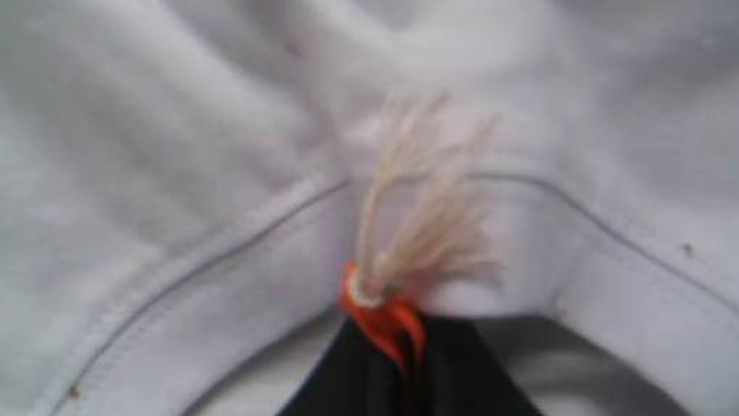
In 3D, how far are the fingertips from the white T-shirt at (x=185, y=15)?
2.6 in

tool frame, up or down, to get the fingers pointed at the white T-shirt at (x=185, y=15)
up

